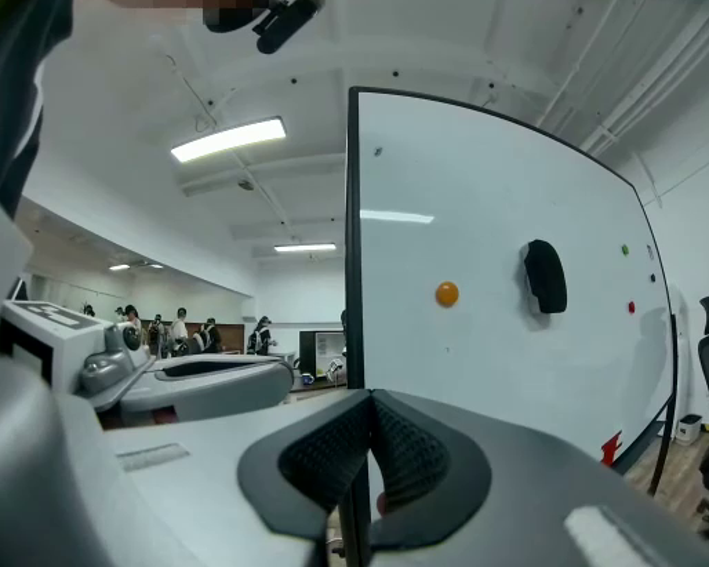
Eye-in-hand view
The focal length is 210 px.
Give the 3D distance separating the surface at (355,104) and the white whiteboard at pixel (480,214). Give it in millimetres. Number only.
330

How far is the black eraser at pixel (545,277) from where the picture was taken, in millimetres? Number only.
233

For the surface at (355,104) and the surface at (460,269), whose distance to the camera is larger?
surface at (355,104)

What distance separates the orange round magnet at pixel (447,295) from the camera, in millimetres? Number only.
256

quick check: the surface at (488,338) or the white whiteboard at pixel (480,214) closer to cam?
surface at (488,338)

What depth would a depth sensor at the camera report for the surface at (384,104), in millimetres? Number only.
353

